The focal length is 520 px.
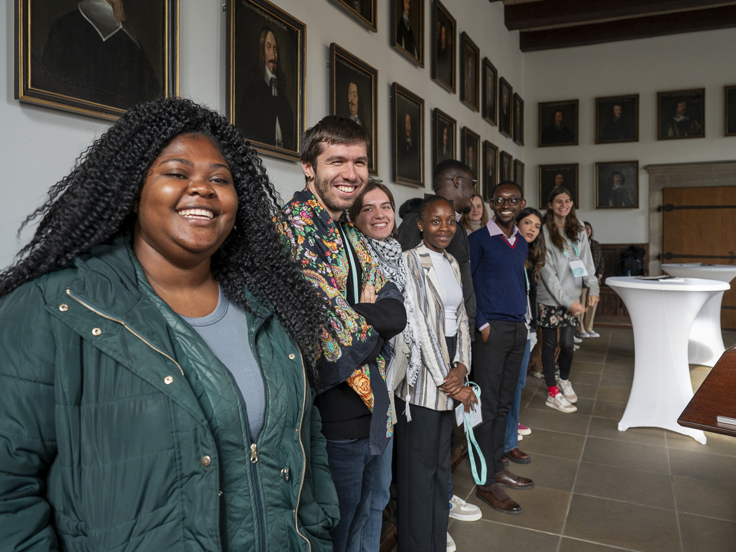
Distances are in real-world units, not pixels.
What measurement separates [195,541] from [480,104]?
26.9 ft

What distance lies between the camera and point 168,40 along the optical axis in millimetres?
2530

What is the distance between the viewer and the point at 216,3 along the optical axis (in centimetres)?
291

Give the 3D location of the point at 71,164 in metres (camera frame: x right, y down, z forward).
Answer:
(-1.25, -0.47, 2.17)

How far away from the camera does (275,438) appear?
1.24m

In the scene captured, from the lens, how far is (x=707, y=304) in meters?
7.41

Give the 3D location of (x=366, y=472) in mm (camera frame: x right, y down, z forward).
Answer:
(-7, 814, 2153)

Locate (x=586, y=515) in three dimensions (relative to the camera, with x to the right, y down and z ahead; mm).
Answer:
(1451, 1590, 3485)

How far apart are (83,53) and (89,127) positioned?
0.30 metres

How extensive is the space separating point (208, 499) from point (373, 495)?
1343mm

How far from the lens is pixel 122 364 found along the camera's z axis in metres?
1.04

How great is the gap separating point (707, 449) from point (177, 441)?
5071 millimetres

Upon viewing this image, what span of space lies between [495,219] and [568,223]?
219 centimetres

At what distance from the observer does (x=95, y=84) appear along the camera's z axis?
2.16 meters

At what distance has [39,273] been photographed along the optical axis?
1.07m

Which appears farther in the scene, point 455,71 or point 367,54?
point 455,71

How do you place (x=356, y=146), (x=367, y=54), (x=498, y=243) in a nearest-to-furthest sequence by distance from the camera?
(x=356, y=146)
(x=498, y=243)
(x=367, y=54)

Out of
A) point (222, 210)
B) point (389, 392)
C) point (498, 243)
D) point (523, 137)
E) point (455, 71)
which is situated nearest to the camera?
point (222, 210)

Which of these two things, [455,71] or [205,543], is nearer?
[205,543]

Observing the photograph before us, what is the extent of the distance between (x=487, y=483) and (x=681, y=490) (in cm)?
148

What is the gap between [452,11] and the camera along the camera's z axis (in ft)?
23.0

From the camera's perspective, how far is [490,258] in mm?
3651
